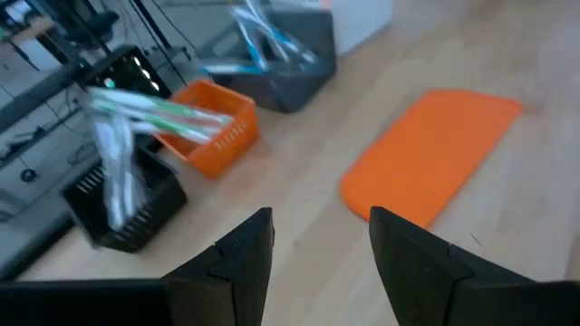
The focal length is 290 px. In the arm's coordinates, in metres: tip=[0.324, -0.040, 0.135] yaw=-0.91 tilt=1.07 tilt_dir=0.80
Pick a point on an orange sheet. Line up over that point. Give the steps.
Orange sheet: pixel (408, 176)
Where the gripper would land: (357, 318)
Error right in the image: about 0.067 m
Error up in the image: about 0.122 m
Image right, in the arm's axes = (cos(yaw), sin(yaw)) = (cos(-0.91), sin(-0.91)) = (0.614, -0.790)
Image up, in the arm's axes = (-sin(yaw), cos(yaw)) = (0.790, 0.614)
Move = error right * image right + error up * image up = 0.067 * (0.614, -0.790) + 0.122 * (0.790, 0.614) = (0.138, 0.022) m
New position = tip + move = (0.324, -0.040) + (0.138, 0.022) = (0.462, -0.018) m
Length of the move = sqrt(0.138^2 + 0.022^2) = 0.140 m
Lined up to begin with (within 0.02 m)? 0.140 >= 0.02, so no
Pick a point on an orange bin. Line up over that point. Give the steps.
Orange bin: pixel (212, 157)
Where the gripper would land: (357, 318)
Error right in the image: about -0.147 m
Error up in the image: about 0.183 m
Image right, in the arm's axes = (cos(yaw), sin(yaw)) = (cos(-0.91), sin(-0.91)) = (0.614, -0.790)
Image up, in the arm's axes = (-sin(yaw), cos(yaw)) = (0.790, 0.614)
Move = error right * image right + error up * image up = -0.147 * (0.614, -0.790) + 0.183 * (0.790, 0.614) = (0.054, 0.228) m
New position = tip + move = (0.324, -0.040) + (0.054, 0.228) = (0.378, 0.188) m
Length of the move = sqrt(0.054^2 + 0.228^2) = 0.234 m
Lined up to begin with (within 0.02 m)? 0.234 >= 0.02, so no
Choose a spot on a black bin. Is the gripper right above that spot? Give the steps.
Black bin: pixel (125, 240)
Where the gripper would land: (357, 318)
Error right in the image: about -0.234 m
Error up in the image: about 0.085 m
Image right, in the arm's axes = (cos(yaw), sin(yaw)) = (cos(-0.91), sin(-0.91)) = (0.614, -0.790)
Image up, in the arm's axes = (-sin(yaw), cos(yaw)) = (0.790, 0.614)
Move = error right * image right + error up * image up = -0.234 * (0.614, -0.790) + 0.085 * (0.790, 0.614) = (-0.077, 0.237) m
New position = tip + move = (0.324, -0.040) + (-0.077, 0.237) = (0.247, 0.197) m
Length of the move = sqrt((-0.077)^2 + 0.237^2) = 0.249 m
Lined up (within 0.02 m)? 0.249 >= 0.02, so no
